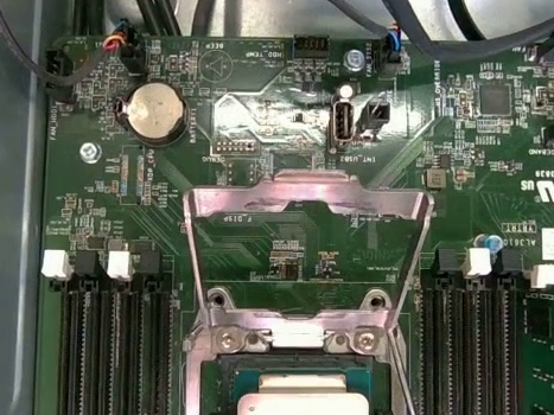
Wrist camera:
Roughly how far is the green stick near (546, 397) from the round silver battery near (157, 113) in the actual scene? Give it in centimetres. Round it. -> about 16 centimetres
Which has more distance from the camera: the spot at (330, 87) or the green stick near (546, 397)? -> the spot at (330, 87)
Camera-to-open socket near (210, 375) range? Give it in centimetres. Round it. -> about 16 centimetres
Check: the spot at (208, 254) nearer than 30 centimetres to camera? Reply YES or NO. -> YES
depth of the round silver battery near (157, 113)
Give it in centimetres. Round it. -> about 17 centimetres
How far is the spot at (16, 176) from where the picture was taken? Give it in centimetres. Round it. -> about 15 centimetres
